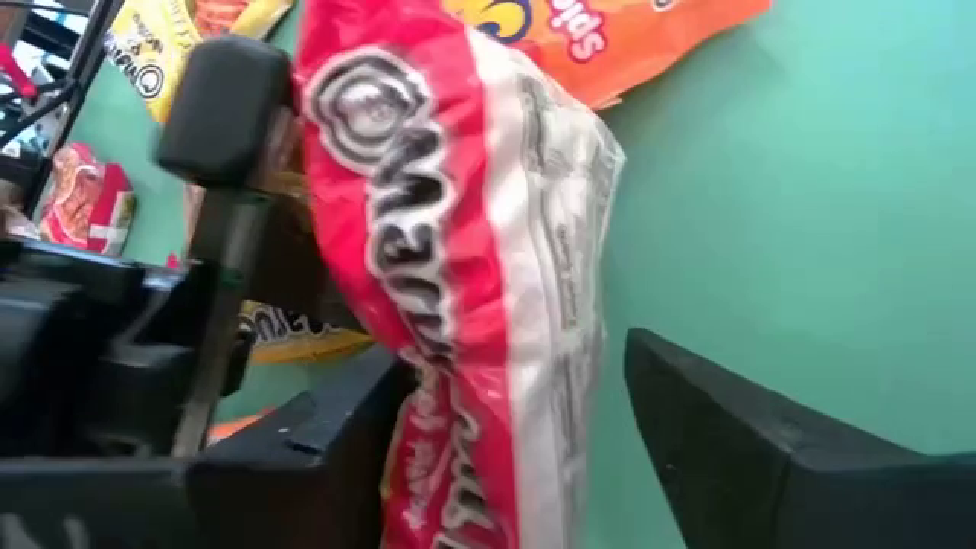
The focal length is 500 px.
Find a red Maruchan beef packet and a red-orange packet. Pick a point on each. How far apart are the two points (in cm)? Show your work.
Red Maruchan beef packet: at (462, 160), depth ≈ 6.9 cm
Red-orange packet: at (604, 43), depth ≈ 14.2 cm
Offset across the image ≈ 6.3 cm
Depth offset = 14.2 - 6.9 = 7.3 cm
Distance = sqrt(offset across the image^2 + depth offset^2) = sqrt(6.3^2 + 7.3^2) = 9.6 cm
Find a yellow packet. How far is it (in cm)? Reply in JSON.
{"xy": [154, 35], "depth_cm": 30.5}
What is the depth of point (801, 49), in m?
0.14
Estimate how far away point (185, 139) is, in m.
0.12
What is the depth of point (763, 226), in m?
0.13
